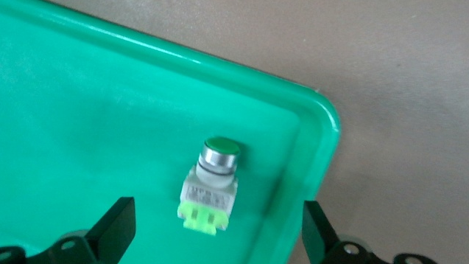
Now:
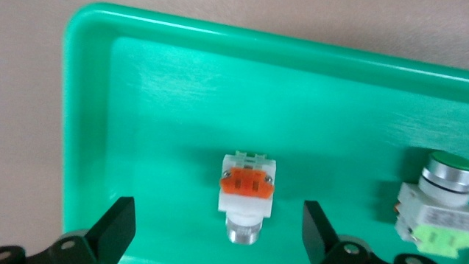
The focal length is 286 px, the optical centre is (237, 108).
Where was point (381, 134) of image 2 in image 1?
[173, 117]
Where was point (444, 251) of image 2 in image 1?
[205, 227]
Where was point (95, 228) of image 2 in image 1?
on the gripper
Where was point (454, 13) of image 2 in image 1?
[230, 13]
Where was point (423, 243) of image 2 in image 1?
[187, 219]
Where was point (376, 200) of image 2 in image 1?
[173, 181]
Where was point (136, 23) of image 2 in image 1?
out of view
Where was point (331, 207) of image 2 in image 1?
[134, 184]
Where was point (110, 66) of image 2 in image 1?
out of view
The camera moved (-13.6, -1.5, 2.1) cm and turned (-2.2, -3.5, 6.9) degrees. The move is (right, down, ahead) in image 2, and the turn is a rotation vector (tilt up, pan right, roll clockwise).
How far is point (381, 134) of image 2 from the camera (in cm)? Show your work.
Match in image 1: (173, 117)
Lens distortion: small
Without the rotation = (173, 117) rotated by (2.2, 3.5, -6.9) degrees = (192, 112)
Disparity in x = 192 − 381 = -189 px
Pixels from centre = 192 − 237 = -45 px
Depth = (focal length × move right − pixels from centre × move ahead) / disparity = (286 × (-13.6) − (-45) × 2.1) / (-189) = (-3889.6 − (-94.5)) / (-189) = -3795.1 / (-189) = 20.1 cm
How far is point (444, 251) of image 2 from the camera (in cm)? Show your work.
Match in image 1: (205, 227)
Lens distortion: small
Without the rotation = (205, 227) rotated by (2.2, 3.5, -6.9) degrees = (236, 216)
Disparity in x = 236 − 444 = -208 px
Pixels from centre = 236 − 237 = -1 px
Depth = (focal length × move right − pixels from centre × move ahead) / disparity = (286 × (-13.6) − (-1) × 2.1) / (-208) = (-3889.6 − (-2.1)) / (-208) = -3887.5 / (-208) = 18.7 cm
